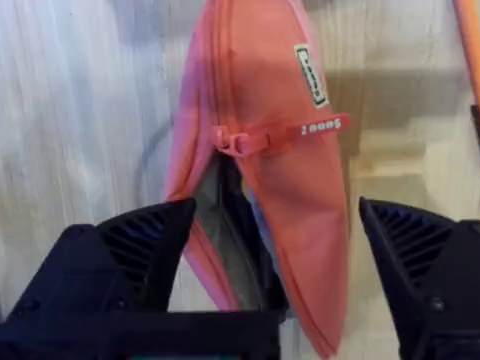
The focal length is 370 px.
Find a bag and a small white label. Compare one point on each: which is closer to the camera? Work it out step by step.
Bag: at (257, 125), depth ≈ 18.0 cm
Small white label: at (302, 53), depth ≈ 21.2 cm
Depths: 18.0 < 21.2
Answer: bag
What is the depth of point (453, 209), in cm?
26.9
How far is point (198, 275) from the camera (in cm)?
21.5
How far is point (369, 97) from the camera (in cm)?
25.1
